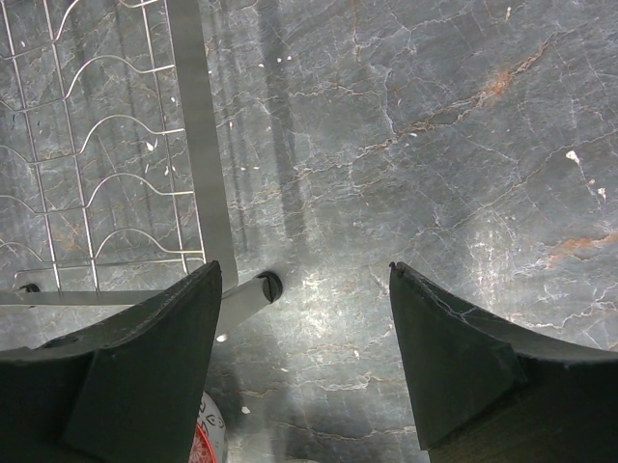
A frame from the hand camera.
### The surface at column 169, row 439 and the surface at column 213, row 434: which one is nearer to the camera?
the surface at column 169, row 439

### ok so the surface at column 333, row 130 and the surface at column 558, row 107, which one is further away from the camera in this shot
the surface at column 333, row 130

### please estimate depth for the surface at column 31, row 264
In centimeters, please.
36.6 cm

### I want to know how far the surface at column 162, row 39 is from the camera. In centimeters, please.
27.7 cm

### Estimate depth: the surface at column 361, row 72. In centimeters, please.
23.3 cm

